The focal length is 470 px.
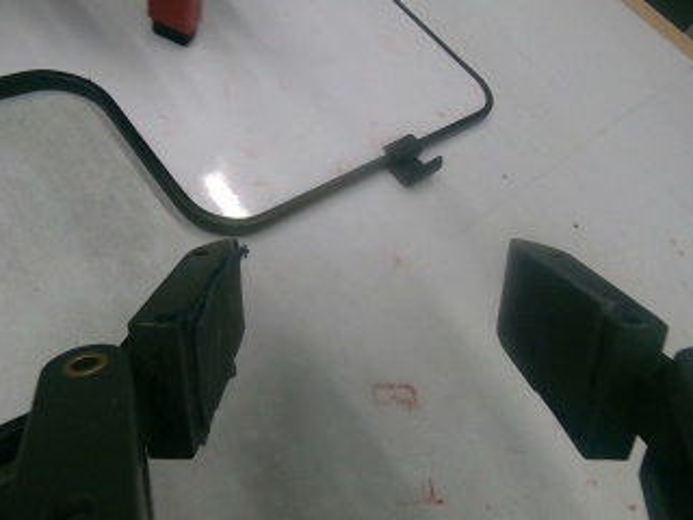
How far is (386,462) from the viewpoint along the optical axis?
128mm

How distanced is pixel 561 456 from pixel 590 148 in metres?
0.157

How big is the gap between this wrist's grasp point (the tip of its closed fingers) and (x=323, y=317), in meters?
0.035

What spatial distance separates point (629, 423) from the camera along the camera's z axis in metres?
0.075

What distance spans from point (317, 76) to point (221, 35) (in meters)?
0.041

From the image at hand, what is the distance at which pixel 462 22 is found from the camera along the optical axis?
10.17 inches

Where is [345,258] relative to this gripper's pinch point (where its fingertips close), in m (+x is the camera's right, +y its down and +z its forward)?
(-0.006, -0.007, 0.044)

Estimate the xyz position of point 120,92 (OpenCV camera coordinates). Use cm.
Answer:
(-7.6, -5.7, 15.6)

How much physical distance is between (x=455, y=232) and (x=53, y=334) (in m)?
0.134

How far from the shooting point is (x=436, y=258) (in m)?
0.169

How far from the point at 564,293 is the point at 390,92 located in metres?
0.145

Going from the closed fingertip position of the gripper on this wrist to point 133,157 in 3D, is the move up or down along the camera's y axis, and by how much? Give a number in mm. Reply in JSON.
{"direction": "up", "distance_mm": 40}

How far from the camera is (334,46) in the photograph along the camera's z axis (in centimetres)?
20.6

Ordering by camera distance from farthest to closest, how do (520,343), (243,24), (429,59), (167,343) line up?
1. (429,59)
2. (243,24)
3. (520,343)
4. (167,343)

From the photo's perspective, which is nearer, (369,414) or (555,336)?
(555,336)

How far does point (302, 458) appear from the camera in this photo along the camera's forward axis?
0.398 feet

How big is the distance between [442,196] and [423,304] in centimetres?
5.1

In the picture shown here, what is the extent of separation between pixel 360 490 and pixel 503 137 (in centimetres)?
16.6

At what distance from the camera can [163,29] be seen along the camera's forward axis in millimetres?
173

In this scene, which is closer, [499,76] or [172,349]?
[172,349]

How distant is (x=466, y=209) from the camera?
7.34 inches

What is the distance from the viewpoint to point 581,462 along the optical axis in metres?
0.147

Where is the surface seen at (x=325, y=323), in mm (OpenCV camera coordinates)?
(-6, 19, 142)

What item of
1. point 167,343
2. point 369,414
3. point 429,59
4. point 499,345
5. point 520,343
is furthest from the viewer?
point 429,59

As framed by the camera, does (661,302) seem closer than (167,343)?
No

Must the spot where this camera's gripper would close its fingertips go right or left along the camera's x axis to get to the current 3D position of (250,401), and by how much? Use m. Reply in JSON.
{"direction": "left", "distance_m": 0.032}

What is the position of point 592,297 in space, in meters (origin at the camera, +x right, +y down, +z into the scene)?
(0.039, 0.006, 0.076)
